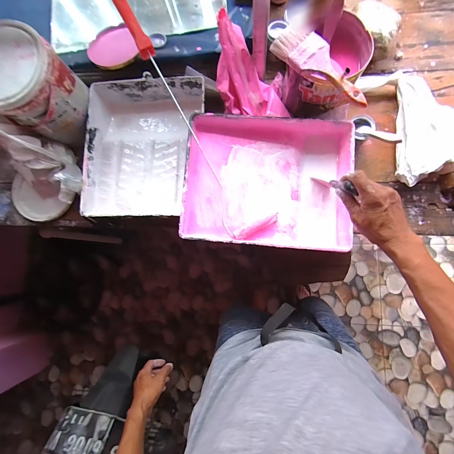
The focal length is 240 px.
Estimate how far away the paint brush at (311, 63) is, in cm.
43.4
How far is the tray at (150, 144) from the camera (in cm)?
60.9
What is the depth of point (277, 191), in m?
0.49
